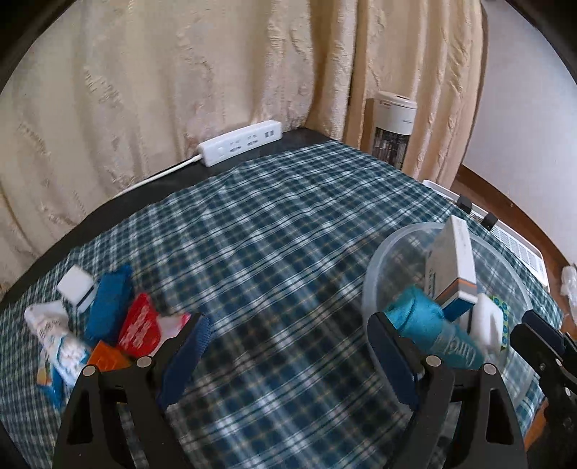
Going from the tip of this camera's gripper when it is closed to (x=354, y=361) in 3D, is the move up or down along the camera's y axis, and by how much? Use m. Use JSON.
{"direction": "down", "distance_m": 0.053}

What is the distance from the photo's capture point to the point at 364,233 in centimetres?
25.2

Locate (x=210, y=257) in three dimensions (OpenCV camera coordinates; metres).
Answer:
(-0.090, 0.004, 0.238)

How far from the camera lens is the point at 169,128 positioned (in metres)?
0.319

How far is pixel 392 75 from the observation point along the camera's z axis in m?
0.437

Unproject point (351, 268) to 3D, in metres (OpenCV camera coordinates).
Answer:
(0.062, 0.016, 0.221)

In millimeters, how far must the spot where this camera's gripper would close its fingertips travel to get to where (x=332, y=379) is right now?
76

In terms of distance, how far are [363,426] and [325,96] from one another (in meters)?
0.566

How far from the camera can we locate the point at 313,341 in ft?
0.572

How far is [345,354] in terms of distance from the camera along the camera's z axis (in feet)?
0.541

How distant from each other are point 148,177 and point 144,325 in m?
0.328

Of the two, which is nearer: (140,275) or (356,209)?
(140,275)

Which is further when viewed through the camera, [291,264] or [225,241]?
[225,241]

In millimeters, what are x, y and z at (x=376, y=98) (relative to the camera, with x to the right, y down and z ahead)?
(226, -405, 445)

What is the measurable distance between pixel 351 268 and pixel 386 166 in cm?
26.0

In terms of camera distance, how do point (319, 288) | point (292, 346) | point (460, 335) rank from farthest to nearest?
1. point (319, 288)
2. point (292, 346)
3. point (460, 335)

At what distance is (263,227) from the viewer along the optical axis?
0.266 meters

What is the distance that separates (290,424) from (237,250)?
181 millimetres

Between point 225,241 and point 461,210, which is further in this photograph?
point 461,210

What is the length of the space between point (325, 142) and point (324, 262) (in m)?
0.331

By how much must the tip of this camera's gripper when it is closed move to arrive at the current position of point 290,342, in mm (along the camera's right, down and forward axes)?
(0, 39, 45)

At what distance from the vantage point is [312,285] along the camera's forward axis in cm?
21.1

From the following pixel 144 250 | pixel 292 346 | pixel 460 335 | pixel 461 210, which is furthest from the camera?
pixel 461 210

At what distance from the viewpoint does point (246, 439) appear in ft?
0.398

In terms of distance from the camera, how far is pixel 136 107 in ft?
0.811

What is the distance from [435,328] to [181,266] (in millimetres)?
251

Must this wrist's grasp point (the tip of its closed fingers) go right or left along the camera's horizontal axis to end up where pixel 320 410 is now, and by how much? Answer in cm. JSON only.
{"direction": "right", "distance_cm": 2.3}
